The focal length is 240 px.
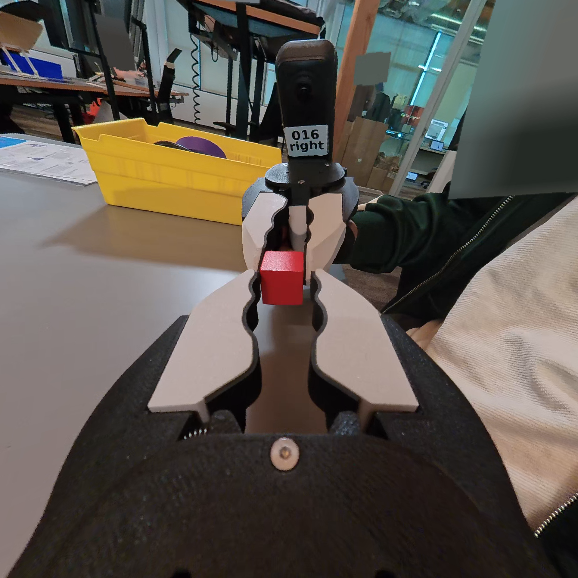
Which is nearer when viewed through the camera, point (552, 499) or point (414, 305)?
point (552, 499)

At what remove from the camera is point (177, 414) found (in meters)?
0.061

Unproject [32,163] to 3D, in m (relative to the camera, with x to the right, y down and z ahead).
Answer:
(-0.479, -0.234, 0.454)

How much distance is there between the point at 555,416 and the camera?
17.4cm

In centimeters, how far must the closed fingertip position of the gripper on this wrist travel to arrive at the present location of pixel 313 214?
6.2

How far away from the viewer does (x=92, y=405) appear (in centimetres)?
15.9

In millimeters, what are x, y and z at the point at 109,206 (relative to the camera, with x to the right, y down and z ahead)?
(-284, -131, 384)

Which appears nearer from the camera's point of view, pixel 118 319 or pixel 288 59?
pixel 288 59

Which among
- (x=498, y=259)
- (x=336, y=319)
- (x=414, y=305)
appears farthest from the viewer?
(x=414, y=305)

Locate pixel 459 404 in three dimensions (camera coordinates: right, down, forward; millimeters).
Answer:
(44, 30, 63)

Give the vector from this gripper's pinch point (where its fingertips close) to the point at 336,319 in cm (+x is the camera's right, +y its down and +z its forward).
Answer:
(1.9, 2.1, -5.3)

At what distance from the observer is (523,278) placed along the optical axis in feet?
0.772

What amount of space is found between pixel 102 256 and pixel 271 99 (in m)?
1.913

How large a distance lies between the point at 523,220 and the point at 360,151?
4.344 metres

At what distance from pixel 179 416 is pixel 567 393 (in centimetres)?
26.3

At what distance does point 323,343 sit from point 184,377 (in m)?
0.044

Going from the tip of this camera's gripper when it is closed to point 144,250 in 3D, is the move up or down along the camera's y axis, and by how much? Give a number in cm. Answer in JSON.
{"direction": "up", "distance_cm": 3.9}

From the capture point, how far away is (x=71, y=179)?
1.404 feet

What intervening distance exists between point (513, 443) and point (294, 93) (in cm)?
31.6

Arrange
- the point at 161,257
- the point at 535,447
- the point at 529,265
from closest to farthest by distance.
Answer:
the point at 535,447 → the point at 529,265 → the point at 161,257

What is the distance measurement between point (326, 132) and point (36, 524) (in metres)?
0.306

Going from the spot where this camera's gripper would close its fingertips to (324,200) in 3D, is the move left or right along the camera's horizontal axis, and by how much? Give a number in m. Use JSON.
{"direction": "right", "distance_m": 0.029}

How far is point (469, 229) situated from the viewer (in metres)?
0.338

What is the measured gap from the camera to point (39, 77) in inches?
71.52

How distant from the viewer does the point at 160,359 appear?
75mm

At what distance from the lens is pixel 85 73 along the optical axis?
3.188m
